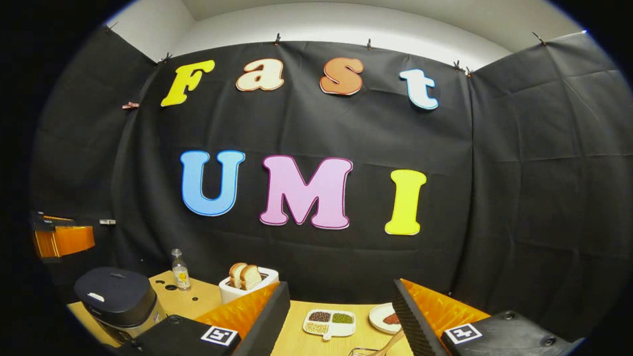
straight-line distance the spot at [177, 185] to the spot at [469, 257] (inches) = 56.0
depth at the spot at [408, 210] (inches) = 32.8
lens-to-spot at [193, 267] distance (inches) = 30.3
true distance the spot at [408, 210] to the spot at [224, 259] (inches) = 32.8
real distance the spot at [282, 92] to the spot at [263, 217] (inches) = 24.6
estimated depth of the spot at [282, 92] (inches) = 35.0
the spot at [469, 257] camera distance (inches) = 30.1
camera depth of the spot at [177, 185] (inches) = 31.1
